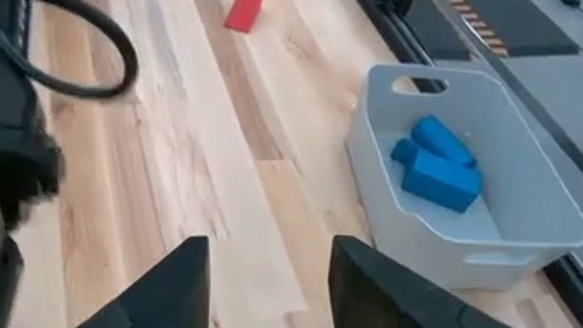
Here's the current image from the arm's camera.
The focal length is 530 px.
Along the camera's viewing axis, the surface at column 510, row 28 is 103.9 in out.
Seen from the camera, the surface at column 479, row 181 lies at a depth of 19.7 in.
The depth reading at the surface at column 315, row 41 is 25.5 in.
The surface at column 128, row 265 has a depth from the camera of 15.2 in.
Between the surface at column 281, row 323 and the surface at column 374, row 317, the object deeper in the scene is the surface at column 281, row 323.
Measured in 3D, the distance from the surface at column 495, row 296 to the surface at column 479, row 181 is 4.0 in.
